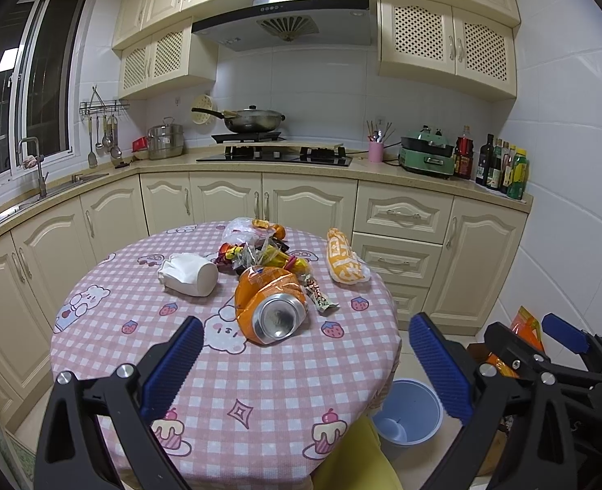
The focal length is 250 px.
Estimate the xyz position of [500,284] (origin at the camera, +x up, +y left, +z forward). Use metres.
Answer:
(-0.192, -0.981, 0.935)

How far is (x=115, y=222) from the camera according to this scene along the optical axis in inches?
42.89

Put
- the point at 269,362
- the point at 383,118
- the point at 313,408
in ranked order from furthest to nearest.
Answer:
1. the point at 383,118
2. the point at 269,362
3. the point at 313,408

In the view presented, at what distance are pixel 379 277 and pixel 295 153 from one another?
99.9cm

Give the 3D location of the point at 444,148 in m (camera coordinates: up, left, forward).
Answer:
(0.407, -0.599, 0.874)

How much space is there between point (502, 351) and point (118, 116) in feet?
7.375

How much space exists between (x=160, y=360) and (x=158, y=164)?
1487mm

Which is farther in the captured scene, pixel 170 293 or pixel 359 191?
pixel 359 191

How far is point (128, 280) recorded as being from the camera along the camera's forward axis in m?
0.369

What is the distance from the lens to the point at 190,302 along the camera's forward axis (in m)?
0.334

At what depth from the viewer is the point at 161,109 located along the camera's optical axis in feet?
5.186

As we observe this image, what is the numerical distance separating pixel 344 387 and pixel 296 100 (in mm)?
1537

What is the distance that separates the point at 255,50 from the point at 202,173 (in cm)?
95.9

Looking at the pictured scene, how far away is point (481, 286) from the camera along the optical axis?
0.975 m

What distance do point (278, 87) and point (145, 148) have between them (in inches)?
41.62

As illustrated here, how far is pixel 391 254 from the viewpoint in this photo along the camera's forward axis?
103.4 centimetres

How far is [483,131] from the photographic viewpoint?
1.114m

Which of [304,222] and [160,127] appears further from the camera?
[160,127]

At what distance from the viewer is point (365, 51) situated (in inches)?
44.20

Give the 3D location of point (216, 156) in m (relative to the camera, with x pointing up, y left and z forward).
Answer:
(0.494, 0.469, 1.282)

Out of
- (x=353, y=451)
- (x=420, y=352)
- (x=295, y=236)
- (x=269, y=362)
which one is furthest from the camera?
(x=295, y=236)

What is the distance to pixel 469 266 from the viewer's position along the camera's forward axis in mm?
955

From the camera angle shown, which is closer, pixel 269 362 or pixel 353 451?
pixel 269 362
